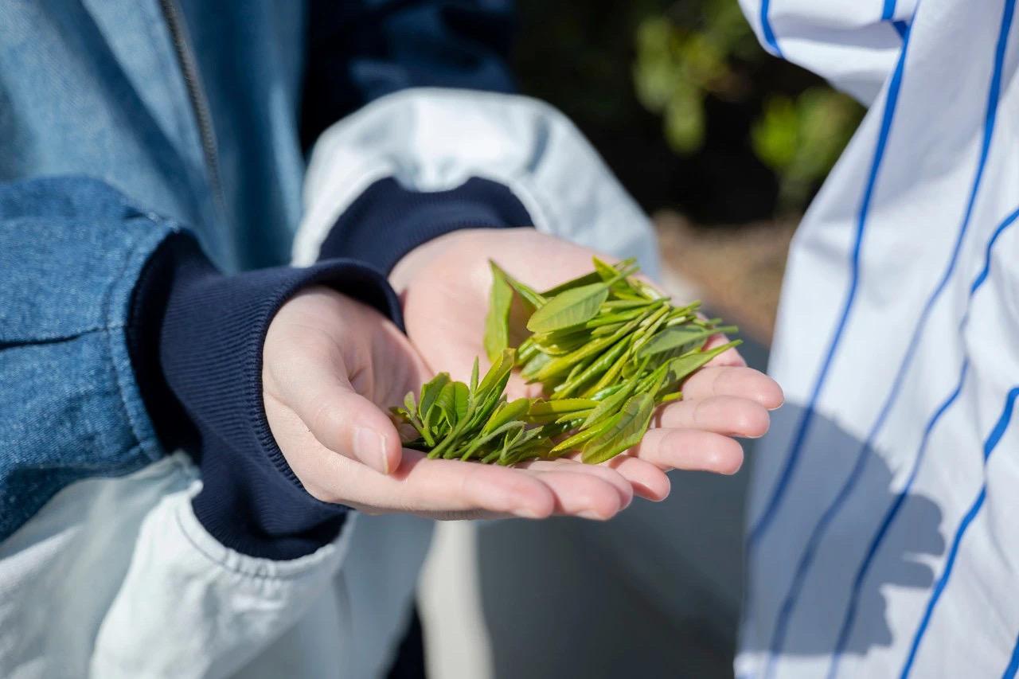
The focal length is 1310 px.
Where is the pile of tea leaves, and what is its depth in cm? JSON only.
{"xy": [573, 365], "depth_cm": 50.2}
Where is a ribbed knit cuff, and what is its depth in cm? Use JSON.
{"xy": [225, 391], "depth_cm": 47.0}
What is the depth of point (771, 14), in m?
0.478
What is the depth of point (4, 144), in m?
0.517
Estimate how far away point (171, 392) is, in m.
0.489
